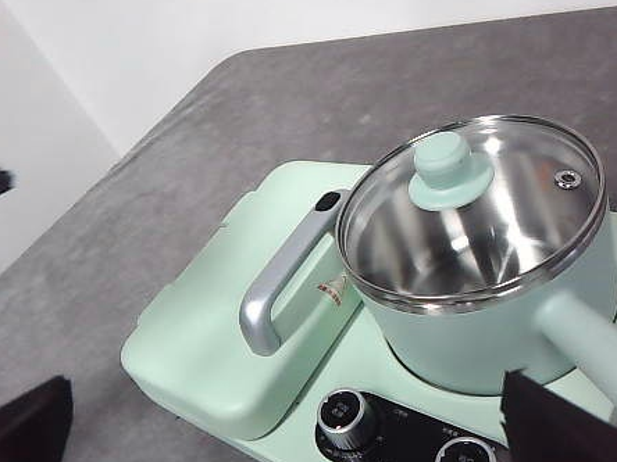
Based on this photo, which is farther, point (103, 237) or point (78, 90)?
point (78, 90)

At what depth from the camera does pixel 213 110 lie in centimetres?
99.5

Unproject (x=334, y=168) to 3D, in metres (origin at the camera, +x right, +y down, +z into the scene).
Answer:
(0.023, -0.056, 0.561)

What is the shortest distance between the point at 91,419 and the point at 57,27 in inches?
43.63

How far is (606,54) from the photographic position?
664 millimetres

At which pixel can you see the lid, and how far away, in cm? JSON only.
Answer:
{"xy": [470, 211], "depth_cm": 36.5}

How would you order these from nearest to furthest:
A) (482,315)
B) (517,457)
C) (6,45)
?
(517,457) < (482,315) < (6,45)

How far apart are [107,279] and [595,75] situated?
587mm

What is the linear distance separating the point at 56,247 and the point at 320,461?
0.62 meters

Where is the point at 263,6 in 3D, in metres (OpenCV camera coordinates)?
(-0.073, -0.363, 1.018)

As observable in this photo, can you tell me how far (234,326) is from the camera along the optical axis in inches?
18.23

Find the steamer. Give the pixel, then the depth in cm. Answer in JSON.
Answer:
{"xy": [484, 339], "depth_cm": 34.1}

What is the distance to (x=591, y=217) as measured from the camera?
0.33m

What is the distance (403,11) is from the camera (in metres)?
0.89

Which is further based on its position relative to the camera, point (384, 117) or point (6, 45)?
point (6, 45)

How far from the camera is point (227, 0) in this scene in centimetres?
105.2

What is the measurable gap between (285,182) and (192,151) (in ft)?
1.23

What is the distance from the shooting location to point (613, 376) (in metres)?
0.29

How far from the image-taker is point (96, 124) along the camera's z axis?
1620mm
